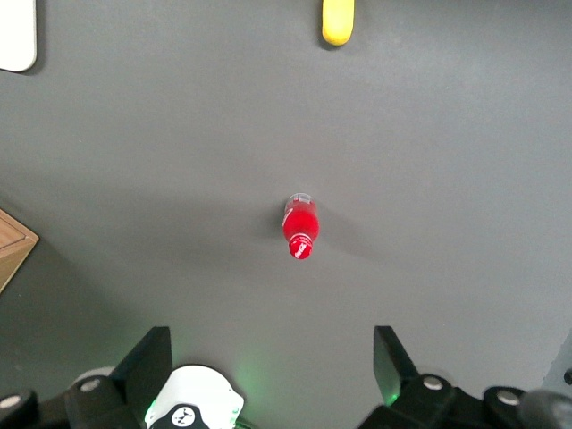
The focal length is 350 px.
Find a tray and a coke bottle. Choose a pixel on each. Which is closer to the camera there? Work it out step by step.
Tray: pixel (17, 37), depth ≈ 50.7 cm
Coke bottle: pixel (300, 228), depth ≈ 44.1 cm
Comparison: 44.1 < 50.7
Closer: coke bottle
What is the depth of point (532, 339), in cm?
65.8
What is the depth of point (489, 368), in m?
0.677
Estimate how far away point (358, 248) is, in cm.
60.5
